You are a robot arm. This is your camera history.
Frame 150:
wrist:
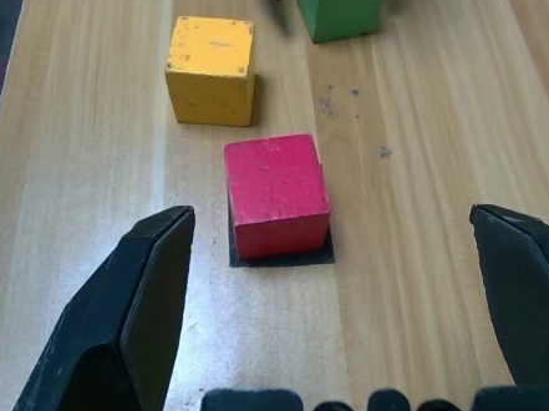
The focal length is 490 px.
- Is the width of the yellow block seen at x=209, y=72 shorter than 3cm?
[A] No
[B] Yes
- A
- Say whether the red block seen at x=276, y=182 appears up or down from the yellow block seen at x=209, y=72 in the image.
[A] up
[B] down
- B
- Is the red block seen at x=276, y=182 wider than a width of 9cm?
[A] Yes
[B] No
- B
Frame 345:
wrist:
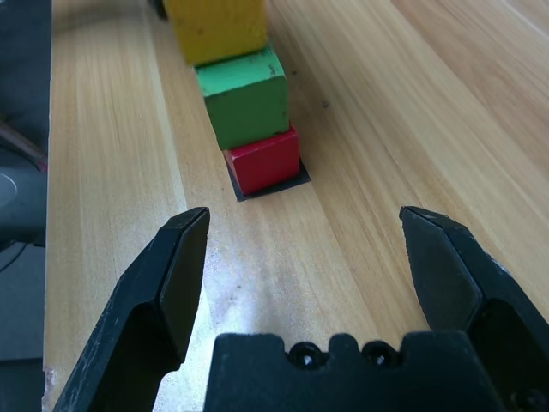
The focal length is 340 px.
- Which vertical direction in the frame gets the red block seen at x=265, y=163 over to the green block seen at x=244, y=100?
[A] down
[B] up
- B
